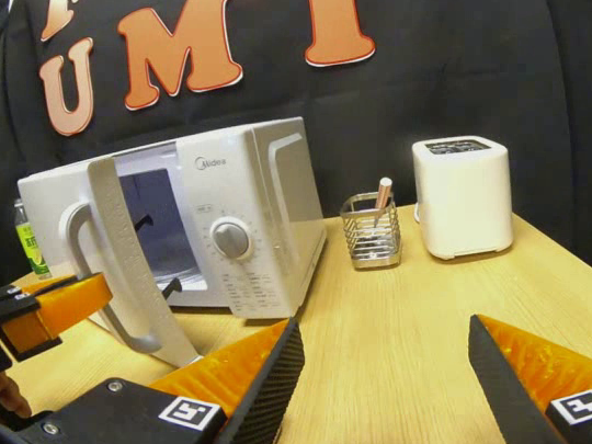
- Tell me the distance from the viewpoint to point (419, 178).
- 0.44 m
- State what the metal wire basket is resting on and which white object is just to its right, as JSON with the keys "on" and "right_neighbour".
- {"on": "wooden table", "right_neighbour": "white boxy object with a dark top"}
- Camera distance of the microwave oven near (246, 204)?
- 0.33 m
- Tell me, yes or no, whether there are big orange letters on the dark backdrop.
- Yes, there are.
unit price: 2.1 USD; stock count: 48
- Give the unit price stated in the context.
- 2.1 USD
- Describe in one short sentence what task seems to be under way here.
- A gripper seems to be opening or closing the door of a kitchen appliance.
